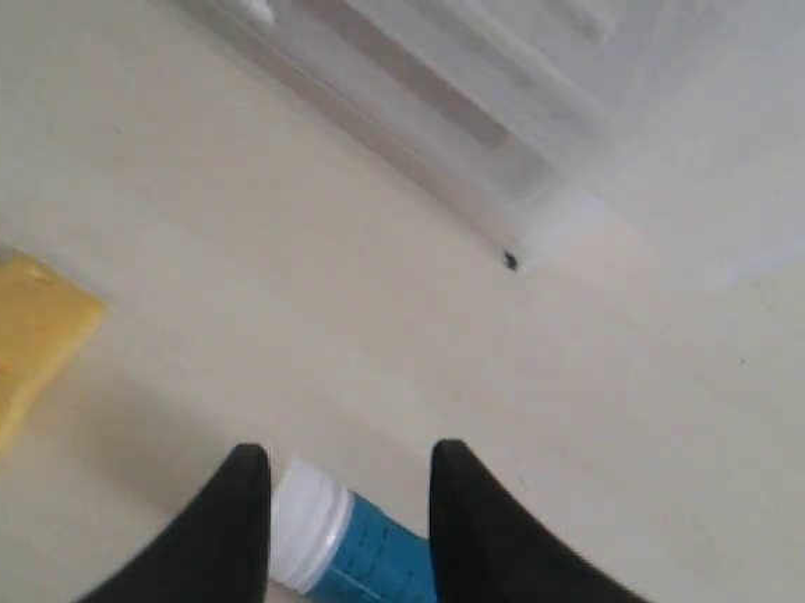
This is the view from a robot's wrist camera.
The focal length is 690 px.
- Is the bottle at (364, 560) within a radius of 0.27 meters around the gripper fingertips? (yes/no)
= Yes
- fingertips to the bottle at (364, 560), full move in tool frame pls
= 0.004 meters to the right / 0.080 meters down / 0.076 meters forward
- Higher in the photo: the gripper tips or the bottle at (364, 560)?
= The gripper tips
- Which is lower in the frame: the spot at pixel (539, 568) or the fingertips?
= The spot at pixel (539, 568)
